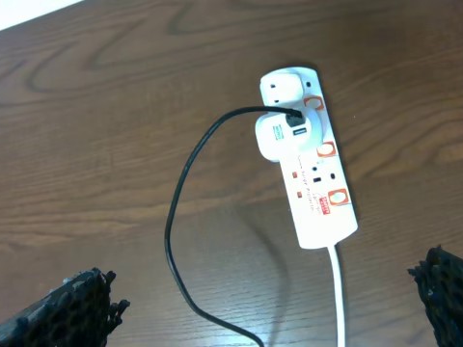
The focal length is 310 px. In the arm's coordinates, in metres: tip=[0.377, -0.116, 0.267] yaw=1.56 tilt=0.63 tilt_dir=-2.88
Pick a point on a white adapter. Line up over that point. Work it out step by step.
White adapter: pixel (299, 145)
Spot straight below the gripper: (298, 243)
Gap right in the picture ≈ 0.005 m
Gap up in the picture ≈ 0.101 m
Picture right, in the arm's axes = (cos(yaw), sin(yaw)) = (cos(1.56), sin(1.56)) = (0.011, 1.000)
Picture up, in the arm's axes = (-sin(yaw), cos(yaw)) = (-1.000, 0.011)
Move = gap right × picture right + gap up × picture up = 0.005 × (0.011, 1.000) + 0.101 × (-1.000, 0.011) = (-0.101, 0.006) m
Target = tip + move = (0.377, -0.116) + (-0.101, 0.006) = (0.276, -0.110) m
Length of the move = √((-0.101)² + 0.006²) = 0.101 m
Lined up before moving (within 0.02 m)? 0.101 ≥ 0.02, so no
